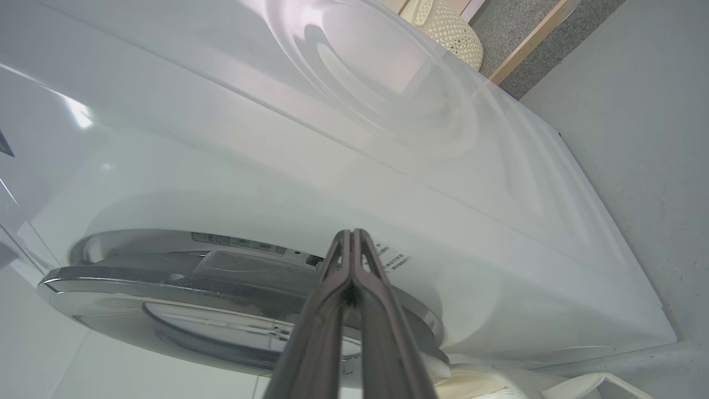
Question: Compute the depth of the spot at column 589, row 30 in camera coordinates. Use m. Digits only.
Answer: 0.591

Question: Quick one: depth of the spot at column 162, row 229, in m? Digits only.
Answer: 0.183

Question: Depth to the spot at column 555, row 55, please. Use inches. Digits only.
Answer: 24.7

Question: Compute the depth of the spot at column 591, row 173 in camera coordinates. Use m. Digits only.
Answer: 0.497

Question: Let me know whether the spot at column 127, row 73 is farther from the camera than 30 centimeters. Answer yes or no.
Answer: No

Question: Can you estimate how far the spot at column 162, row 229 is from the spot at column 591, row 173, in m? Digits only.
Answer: 0.662

